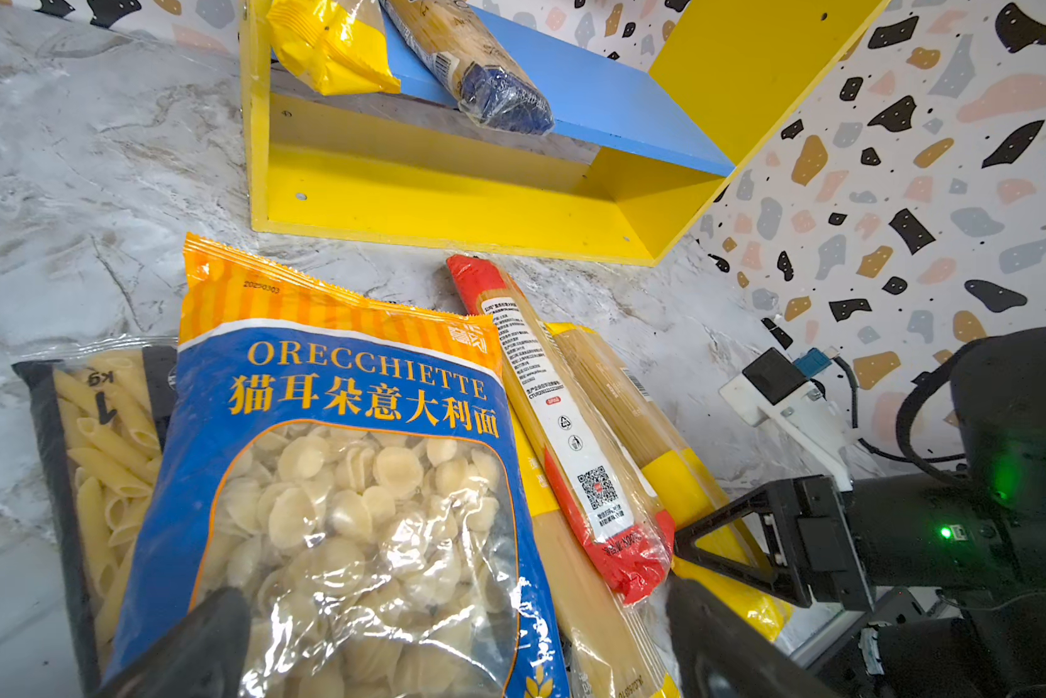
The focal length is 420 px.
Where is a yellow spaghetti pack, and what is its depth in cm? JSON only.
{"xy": [323, 16], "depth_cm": 23.1}
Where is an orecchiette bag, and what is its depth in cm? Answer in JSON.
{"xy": [339, 496], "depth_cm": 17.0}
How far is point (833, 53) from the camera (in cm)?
40.3
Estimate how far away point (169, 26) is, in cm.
48.4
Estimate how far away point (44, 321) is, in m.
0.26
